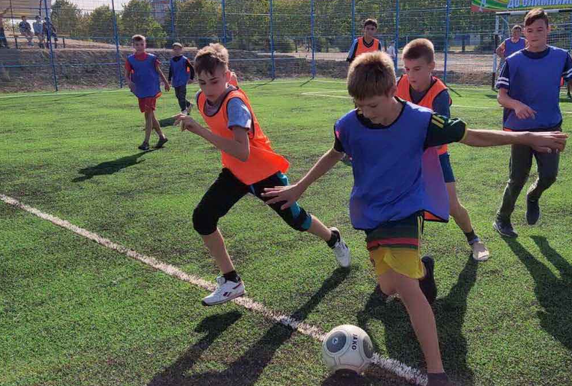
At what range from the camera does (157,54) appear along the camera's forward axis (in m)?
27.8

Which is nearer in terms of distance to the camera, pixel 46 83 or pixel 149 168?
pixel 149 168

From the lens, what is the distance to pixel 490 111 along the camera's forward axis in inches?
616

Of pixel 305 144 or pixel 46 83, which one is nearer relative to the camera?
pixel 305 144

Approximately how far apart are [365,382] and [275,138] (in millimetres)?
8934

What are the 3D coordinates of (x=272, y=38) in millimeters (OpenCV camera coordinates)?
(-659, -7706, 29305)

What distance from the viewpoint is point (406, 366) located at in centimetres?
350

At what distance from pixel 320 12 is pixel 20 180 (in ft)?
78.6

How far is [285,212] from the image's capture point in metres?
4.55

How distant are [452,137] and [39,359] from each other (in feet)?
9.35

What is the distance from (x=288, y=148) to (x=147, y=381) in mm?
7631

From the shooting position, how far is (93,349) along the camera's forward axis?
3.82m

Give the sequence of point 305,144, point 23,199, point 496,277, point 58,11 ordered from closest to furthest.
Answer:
point 496,277
point 23,199
point 305,144
point 58,11

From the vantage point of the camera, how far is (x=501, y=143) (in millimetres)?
3275

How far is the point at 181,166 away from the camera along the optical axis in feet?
30.7

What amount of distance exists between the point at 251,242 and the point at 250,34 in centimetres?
2512

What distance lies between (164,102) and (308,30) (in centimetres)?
1240

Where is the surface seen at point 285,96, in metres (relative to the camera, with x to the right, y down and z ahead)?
(-0.02, -3.46, 21.02)

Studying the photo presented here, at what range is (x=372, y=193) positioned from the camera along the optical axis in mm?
3267

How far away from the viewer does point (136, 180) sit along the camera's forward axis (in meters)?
8.44

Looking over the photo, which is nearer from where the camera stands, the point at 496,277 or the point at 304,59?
the point at 496,277

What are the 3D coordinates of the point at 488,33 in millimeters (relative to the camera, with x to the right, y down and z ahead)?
(8433, -6659, 24290)

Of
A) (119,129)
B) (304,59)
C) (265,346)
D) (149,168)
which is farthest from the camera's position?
(304,59)
